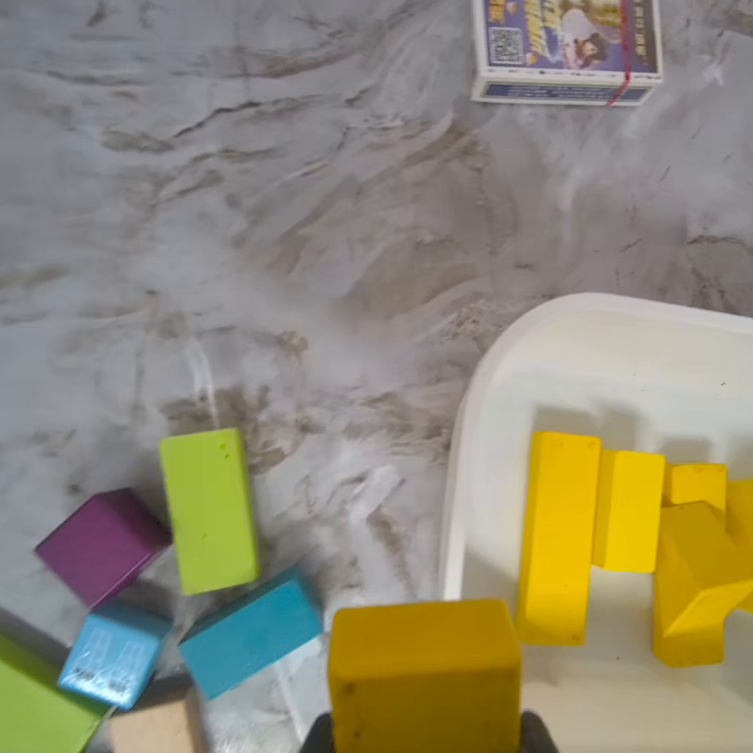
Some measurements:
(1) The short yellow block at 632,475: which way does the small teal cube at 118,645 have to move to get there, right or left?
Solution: Right.
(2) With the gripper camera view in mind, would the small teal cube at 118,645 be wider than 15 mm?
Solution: Yes.
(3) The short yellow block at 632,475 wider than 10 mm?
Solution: Yes.
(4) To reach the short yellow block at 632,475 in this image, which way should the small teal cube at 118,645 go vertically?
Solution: Up.
